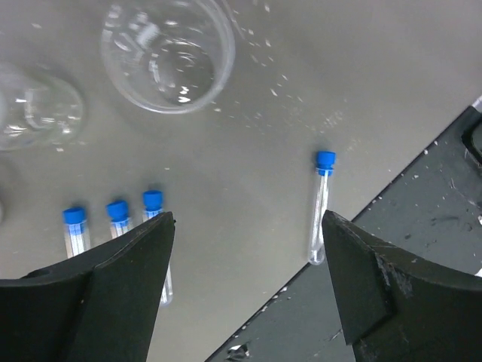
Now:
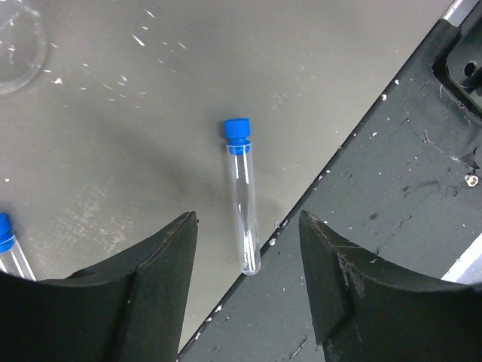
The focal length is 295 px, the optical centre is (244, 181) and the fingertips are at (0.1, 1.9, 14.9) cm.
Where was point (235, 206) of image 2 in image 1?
[314, 213]
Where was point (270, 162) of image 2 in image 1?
[342, 185]
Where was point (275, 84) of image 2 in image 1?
[354, 132]
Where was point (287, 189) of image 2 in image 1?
[350, 206]
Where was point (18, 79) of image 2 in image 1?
[192, 104]
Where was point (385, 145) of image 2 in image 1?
[422, 185]
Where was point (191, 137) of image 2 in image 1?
[293, 159]
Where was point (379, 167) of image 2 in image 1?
[416, 200]
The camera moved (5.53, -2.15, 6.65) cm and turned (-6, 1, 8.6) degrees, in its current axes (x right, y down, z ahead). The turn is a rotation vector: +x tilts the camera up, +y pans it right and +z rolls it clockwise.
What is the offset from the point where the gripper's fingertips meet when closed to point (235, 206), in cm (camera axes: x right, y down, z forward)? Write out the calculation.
Match in image 1: (314, 213)
Lens distortion: small
With the camera's turn undone = (314, 213) rotated by (6, -1, -8.6) degrees = (310, 172)
Shift in x = 310 - 235 = 75 px
Pixels from centre = 310 - 244 = 66 px
Depth = (focal length * move right - pixels from centre * move ahead) / shift = (295 * 5.53 - 66 * 6.65) / 75 = (1631.35 - 438.9) / 75 = 1192.45 / 75 = 15.9 cm
Right of the camera = (x - centre x) * depth / focal length = (235 - 244) * 15.9 / 295 = -0.5 cm
Down from the camera = (y - centre y) * depth / focal length = (206 - 181) * 15.9 / 295 = 1.3 cm
From the fingertips = (right, down, depth) - fingertips = (-0.5, 1.3, 15.9) - (0.1, 1.9, 14.9) = (-0.6, -0.6, 1.0) cm
Between the fingers? maybe
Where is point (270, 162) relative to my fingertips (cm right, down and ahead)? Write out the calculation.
Match in image 1: (342, 185)
Lens distortion: small
With the camera's turn undone = (342, 185) rotated by (6, -1, -8.6) degrees = (334, 140)
Shift in x = 334 - 270 = 64 px
Pixels from centre = 334 - 244 = 90 px
Depth = (focal length * move right - pixels from centre * move ahead) / shift = (295 * 5.53 - 90 * 6.65) / 64 = (1631.35 - 598.5) / 64 = 1032.85 / 64 = 16.1 cm
Right of the camera = (x - centre x) * depth / focal length = (270 - 244) * 16.1 / 295 = 1.4 cm
Down from the camera = (y - centre y) * depth / focal length = (162 - 181) * 16.1 / 295 = -1.0 cm
From the fingertips = (right, down, depth) - fingertips = (1.4, -1.0, 16.1) - (0.1, 1.9, 14.9) = (1.3, -2.9, 1.2) cm
Between the fingers? no
